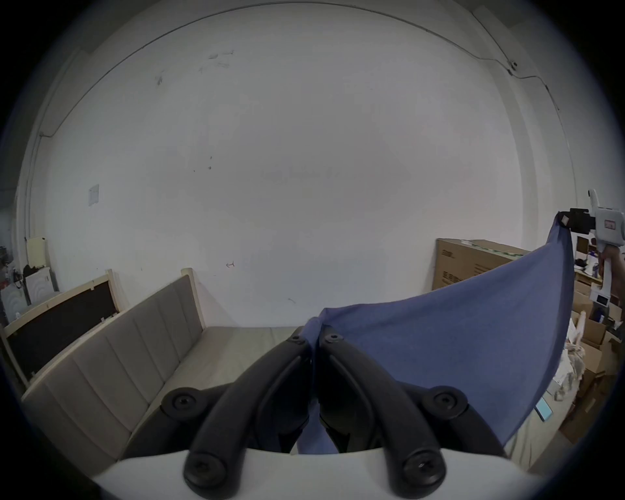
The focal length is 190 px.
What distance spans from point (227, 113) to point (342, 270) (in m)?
1.11

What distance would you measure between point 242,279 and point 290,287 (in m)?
0.27

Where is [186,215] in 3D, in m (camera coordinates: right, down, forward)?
(-0.710, -0.198, 0.878)

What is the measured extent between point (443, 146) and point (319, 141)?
0.83 metres

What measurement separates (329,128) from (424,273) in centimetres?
103.8

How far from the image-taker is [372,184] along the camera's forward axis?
0.93 meters

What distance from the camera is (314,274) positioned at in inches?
39.30

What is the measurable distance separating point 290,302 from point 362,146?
3.131 feet

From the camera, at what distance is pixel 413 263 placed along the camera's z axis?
3.386ft

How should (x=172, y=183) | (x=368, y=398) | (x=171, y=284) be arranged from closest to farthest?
(x=368, y=398), (x=171, y=284), (x=172, y=183)

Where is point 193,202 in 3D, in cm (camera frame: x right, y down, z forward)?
(-65.8, -26.8, 87.0)

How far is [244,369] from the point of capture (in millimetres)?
670

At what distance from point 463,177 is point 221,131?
1.56 meters

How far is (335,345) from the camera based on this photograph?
8.3cm

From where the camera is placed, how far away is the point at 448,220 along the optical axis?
995mm

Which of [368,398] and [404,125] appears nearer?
[368,398]

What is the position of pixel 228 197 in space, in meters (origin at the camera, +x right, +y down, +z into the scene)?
(-0.442, -0.282, 0.887)

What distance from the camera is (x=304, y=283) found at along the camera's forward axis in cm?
100.4

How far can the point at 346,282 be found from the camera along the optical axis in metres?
1.02

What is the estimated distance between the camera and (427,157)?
90.9 cm

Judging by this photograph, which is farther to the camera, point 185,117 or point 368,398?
point 185,117

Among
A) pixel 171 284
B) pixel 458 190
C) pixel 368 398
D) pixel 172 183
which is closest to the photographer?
pixel 368 398

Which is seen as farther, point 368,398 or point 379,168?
point 379,168
